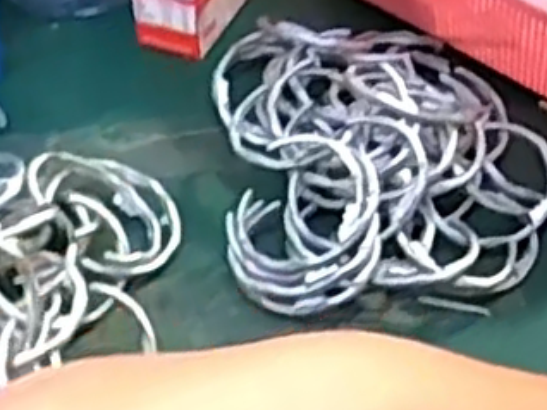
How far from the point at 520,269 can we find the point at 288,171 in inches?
4.57

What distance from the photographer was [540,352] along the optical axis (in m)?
0.448

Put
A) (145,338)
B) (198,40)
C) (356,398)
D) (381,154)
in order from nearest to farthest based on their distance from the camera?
(356,398), (145,338), (381,154), (198,40)

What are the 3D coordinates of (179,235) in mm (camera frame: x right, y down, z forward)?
(-43, 14, 483)

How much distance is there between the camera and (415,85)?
508mm

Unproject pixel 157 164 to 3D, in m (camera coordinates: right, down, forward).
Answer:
(-0.057, -0.020, 0.516)

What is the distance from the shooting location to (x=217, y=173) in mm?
513

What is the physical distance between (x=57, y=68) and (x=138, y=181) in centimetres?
11.1

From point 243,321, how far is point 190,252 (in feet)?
0.135

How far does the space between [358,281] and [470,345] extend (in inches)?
2.24

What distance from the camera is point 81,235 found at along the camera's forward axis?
46.9cm

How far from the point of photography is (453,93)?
20.09 inches

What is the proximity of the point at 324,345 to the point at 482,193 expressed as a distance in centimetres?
25.0

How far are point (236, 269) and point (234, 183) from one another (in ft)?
0.205

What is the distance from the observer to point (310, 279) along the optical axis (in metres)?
0.443

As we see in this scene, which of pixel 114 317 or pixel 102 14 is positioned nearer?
pixel 114 317

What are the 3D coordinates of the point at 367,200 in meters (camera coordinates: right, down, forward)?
(0.041, -0.002, 0.452)

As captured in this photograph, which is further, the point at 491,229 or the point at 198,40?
the point at 198,40

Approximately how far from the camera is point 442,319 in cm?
45.9

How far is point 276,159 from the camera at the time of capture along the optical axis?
48.6cm

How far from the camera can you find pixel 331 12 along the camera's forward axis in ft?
2.007

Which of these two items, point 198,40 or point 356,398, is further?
point 198,40

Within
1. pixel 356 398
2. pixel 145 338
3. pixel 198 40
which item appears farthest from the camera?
pixel 198 40
